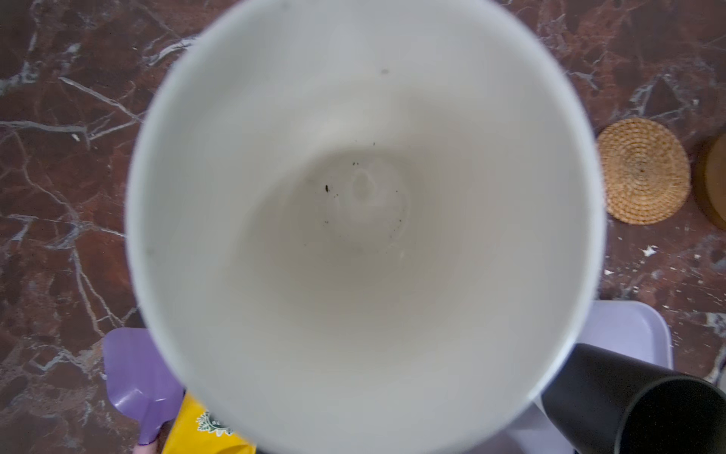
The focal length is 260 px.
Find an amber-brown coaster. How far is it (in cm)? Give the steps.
Pixel: (646, 171)
Endpoints: (638, 118), (653, 223)
Size in pixels = sqrt((653 - 638)**2 + (223 - 118)**2) = 106 px
Physical size ~ 10.6 cm
Distance = focal length * physical size / size in pixels = 260 * 10.6 / 106 = 26.0 cm
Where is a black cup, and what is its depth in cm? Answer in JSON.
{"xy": [621, 405], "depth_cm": 15.6}
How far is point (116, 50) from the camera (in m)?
0.272
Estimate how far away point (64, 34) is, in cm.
27.2
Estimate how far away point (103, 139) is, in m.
0.265
